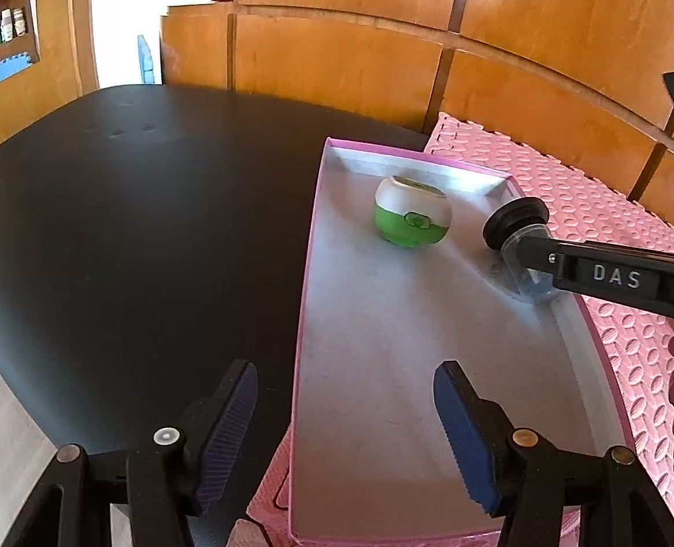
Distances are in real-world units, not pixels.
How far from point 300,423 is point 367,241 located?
0.462ft

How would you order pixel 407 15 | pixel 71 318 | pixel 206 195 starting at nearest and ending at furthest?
1. pixel 71 318
2. pixel 206 195
3. pixel 407 15

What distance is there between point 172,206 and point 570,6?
572 mm

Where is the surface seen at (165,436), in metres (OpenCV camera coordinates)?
(-0.041, 0.039, 0.071)

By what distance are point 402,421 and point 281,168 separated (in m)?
0.298

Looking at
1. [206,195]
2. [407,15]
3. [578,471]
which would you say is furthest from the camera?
[407,15]

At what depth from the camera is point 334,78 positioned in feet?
1.745

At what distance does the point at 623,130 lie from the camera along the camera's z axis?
0.384m

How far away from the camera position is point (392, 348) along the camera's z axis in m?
0.197

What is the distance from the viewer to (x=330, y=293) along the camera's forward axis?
21.8 centimetres

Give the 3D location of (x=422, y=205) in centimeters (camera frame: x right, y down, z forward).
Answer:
(5.4, -4.3, 21.8)

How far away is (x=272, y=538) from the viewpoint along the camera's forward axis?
0.400 feet

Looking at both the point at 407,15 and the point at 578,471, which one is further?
the point at 407,15

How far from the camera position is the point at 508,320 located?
22.3 centimetres

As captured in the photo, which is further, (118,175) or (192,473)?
(118,175)

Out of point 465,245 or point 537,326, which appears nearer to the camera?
point 537,326

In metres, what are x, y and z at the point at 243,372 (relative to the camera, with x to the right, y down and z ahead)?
(-0.029, 0.031, 0.105)

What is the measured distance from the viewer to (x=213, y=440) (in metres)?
0.075

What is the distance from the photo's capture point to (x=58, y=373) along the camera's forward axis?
0.591ft

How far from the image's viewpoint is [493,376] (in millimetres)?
191

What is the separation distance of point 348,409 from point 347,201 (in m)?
0.173

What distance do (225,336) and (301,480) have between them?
0.350ft

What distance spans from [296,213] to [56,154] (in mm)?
421
